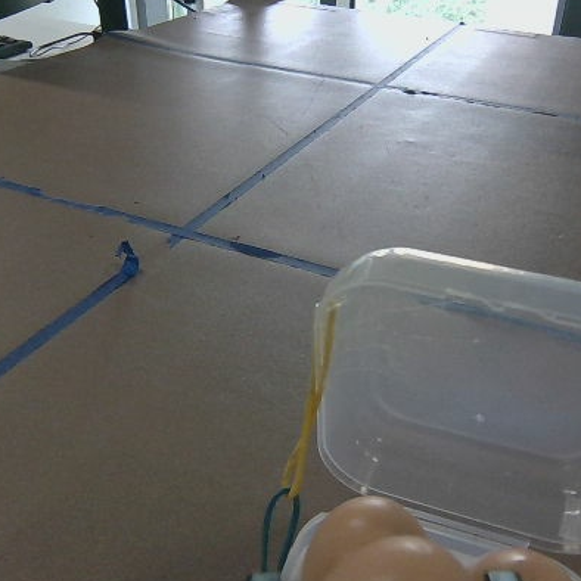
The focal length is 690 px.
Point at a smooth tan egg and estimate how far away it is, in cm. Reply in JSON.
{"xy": [362, 519], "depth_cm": 20.8}
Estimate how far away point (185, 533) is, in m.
0.275
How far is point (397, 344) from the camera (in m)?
0.209
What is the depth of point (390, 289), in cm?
19.0
